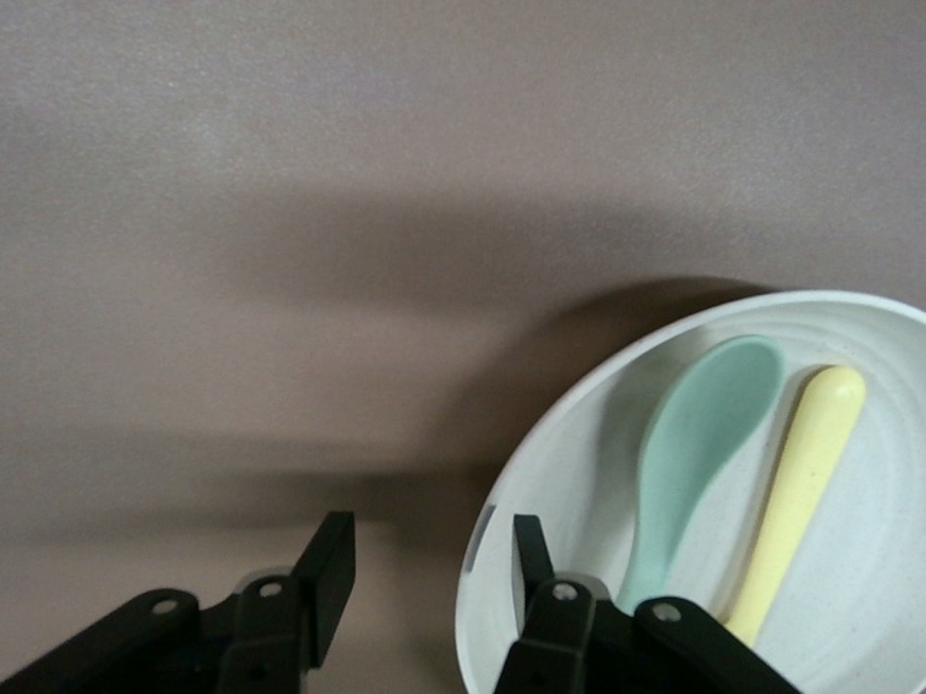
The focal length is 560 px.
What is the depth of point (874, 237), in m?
0.183
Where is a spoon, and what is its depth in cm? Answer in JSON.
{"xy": [703, 433], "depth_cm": 17.2}
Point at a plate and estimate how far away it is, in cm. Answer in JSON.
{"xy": [580, 433], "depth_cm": 17.8}
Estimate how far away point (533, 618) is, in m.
0.108
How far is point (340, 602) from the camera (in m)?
0.147
